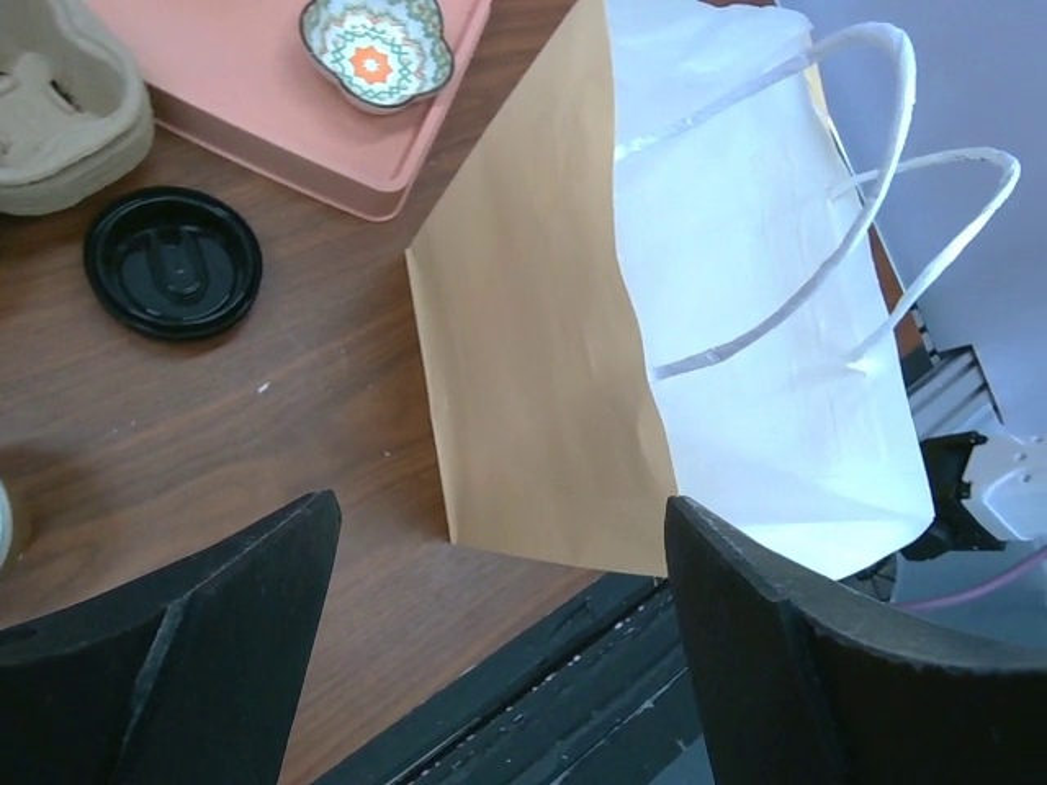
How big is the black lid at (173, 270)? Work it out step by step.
True span ~ 9.0 cm
Edges: (173, 187), (173, 339)
Span in pixels = 339 - 187 = 152 px
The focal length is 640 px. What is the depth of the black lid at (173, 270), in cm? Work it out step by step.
Distance from the camera = focal length * true span / span in pixels = 640 * 9.0 / 152 = 37.9 cm
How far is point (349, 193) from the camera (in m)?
0.424
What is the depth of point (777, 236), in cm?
27.9
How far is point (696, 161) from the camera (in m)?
0.270
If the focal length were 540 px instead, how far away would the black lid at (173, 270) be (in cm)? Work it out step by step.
Distance from the camera = focal length * true span / span in pixels = 540 * 9.0 / 152 = 32.0 cm
